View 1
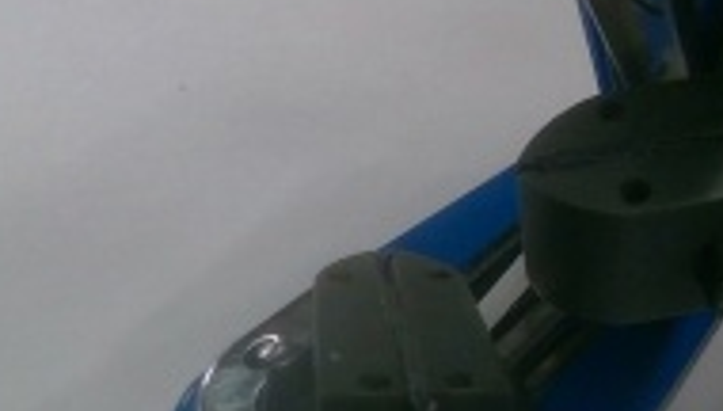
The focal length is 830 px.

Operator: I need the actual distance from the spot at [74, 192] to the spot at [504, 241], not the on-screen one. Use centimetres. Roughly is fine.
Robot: 8cm.
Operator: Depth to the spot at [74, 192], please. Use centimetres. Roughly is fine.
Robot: 16cm.
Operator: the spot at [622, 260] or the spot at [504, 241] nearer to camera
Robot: The spot at [622, 260].
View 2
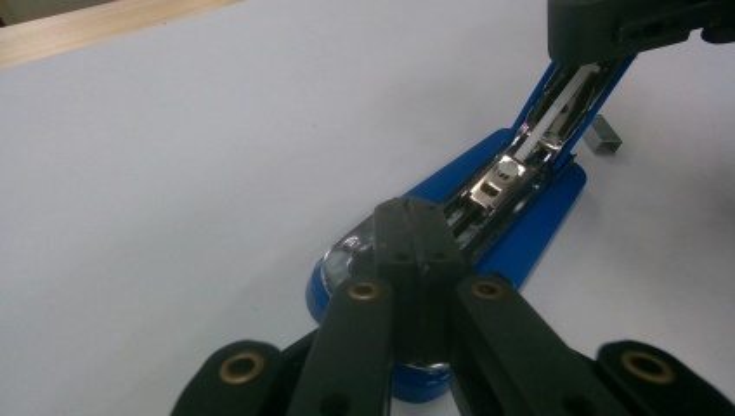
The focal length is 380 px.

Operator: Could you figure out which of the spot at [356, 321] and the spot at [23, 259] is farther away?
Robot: The spot at [23, 259].
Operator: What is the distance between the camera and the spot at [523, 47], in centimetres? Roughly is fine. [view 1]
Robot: 23cm.
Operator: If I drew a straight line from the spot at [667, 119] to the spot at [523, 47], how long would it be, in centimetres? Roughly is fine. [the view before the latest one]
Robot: 15cm.
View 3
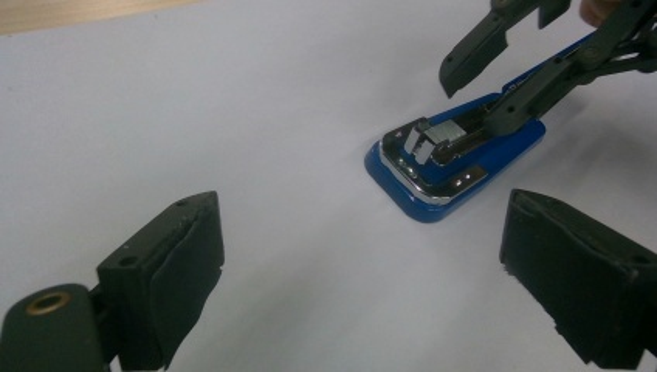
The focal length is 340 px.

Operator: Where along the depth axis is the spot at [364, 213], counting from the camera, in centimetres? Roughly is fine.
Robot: 18cm.
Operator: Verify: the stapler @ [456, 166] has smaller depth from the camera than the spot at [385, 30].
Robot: Yes.
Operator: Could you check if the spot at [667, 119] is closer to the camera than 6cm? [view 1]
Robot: No.
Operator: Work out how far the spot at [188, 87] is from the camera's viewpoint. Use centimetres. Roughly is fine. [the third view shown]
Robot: 22cm.
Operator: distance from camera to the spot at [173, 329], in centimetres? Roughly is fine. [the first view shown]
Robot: 14cm.
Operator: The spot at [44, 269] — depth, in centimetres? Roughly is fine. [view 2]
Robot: 13cm.
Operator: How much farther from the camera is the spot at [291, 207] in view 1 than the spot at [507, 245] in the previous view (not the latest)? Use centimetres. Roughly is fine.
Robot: 3cm.
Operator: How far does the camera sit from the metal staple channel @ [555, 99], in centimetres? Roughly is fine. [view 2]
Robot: 15cm.
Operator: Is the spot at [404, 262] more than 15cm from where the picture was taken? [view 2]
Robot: No.
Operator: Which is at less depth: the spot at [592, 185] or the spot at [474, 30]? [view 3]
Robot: The spot at [474, 30].
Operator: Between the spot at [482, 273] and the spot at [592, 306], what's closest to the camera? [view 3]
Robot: The spot at [592, 306].
